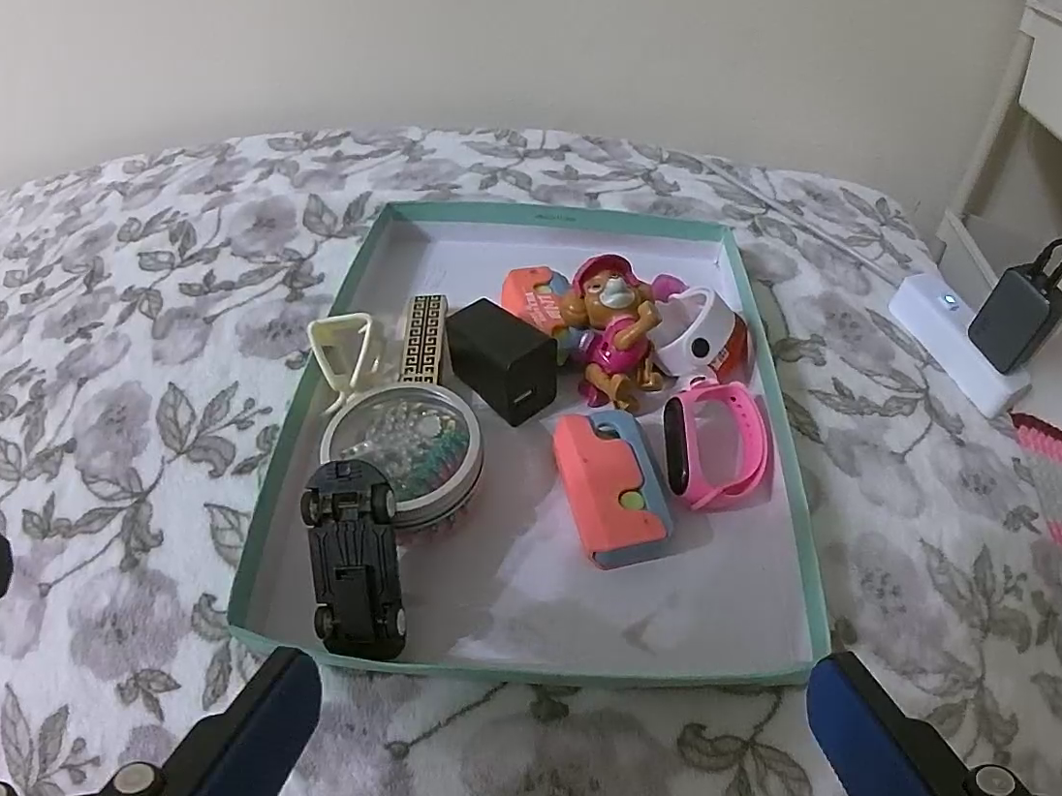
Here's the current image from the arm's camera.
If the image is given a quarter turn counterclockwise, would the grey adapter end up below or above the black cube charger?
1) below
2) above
2
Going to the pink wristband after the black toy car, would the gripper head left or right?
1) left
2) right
2
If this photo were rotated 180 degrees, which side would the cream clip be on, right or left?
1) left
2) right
2
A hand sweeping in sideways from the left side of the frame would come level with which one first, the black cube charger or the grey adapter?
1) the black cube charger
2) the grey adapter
1
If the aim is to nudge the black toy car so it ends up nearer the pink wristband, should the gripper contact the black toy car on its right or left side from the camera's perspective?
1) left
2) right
1
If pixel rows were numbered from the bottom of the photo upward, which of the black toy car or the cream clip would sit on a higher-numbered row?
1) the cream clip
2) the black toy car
1
